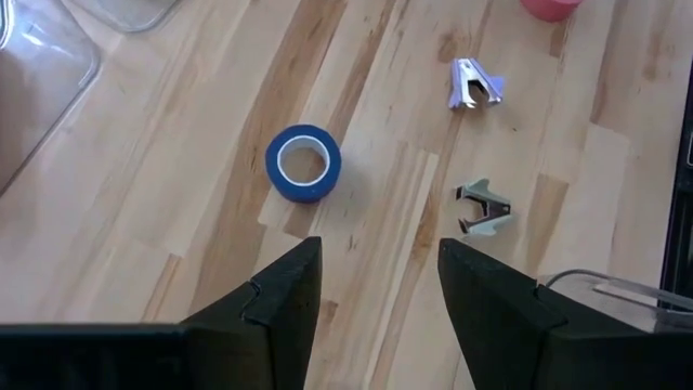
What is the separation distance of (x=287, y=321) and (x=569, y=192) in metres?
0.338

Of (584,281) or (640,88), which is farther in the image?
(640,88)

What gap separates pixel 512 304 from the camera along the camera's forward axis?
0.066m

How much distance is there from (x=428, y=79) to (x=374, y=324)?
229mm

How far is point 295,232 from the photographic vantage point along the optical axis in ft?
0.969

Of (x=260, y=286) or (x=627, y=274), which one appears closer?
(x=260, y=286)

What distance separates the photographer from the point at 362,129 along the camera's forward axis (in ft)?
1.048

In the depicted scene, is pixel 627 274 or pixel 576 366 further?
pixel 627 274

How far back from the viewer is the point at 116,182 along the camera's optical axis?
0.290 meters

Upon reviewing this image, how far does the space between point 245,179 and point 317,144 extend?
0.070m

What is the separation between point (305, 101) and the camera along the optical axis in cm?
32.0

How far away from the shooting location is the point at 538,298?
0.067 m

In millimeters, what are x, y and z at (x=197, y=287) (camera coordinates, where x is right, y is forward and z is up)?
(-121, 280, -72)

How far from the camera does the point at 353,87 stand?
0.327 meters

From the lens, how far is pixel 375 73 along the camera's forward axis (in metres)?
0.332

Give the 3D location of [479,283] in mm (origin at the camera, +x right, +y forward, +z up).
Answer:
(29, 78, -19)

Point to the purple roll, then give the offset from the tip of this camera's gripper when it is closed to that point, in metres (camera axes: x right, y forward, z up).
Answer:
(303, 163), offset (-0.050, 0.198, 0.050)

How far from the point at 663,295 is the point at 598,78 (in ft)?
0.702
